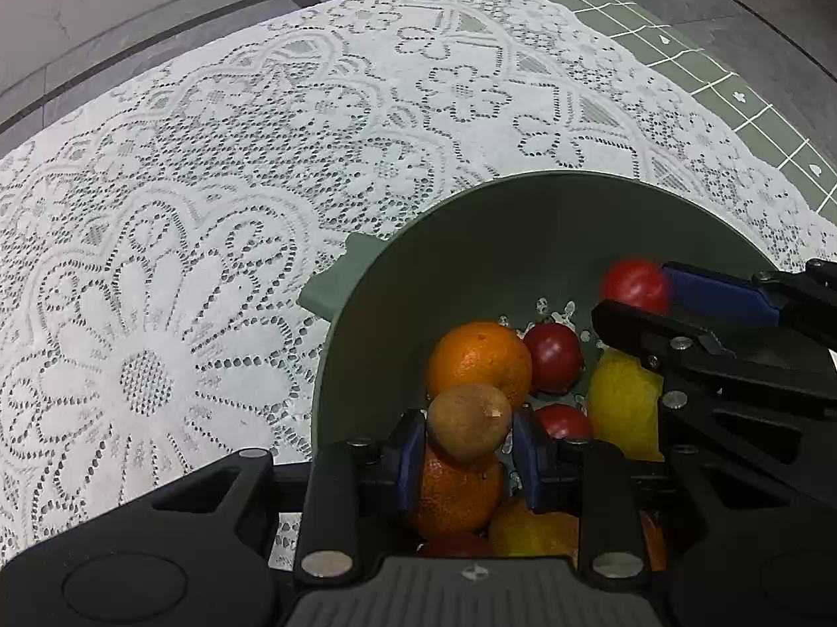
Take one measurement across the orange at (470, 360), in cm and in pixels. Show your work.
Real size: about 4.2 cm
Edges: (429, 356), (532, 368)
Apparent size = sqrt((532 - 429)^2 + (368 - 356)^2) = 104 px
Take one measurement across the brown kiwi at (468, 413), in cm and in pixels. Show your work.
Real size: about 2.5 cm
Edges: (463, 384), (478, 462)
Apparent size = sqrt((478 - 463)^2 + (462 - 384)^2) = 79 px
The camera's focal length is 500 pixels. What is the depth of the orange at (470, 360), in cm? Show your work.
Depth = focal length * real size / apparent size = 500 * 4.2 / 104 = 20.2 cm
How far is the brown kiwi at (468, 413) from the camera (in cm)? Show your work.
Depth = focal length * real size / apparent size = 500 * 2.5 / 79 = 15.8 cm
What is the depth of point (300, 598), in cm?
5.4
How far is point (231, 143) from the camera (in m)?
0.282
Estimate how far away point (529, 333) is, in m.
0.223
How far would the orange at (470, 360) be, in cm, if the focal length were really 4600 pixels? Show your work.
Depth = focal length * real size / apparent size = 4600 * 4.2 / 104 = 185.8 cm
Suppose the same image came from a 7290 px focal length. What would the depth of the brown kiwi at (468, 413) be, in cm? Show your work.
Depth = focal length * real size / apparent size = 7290 * 2.5 / 79 = 230.7 cm
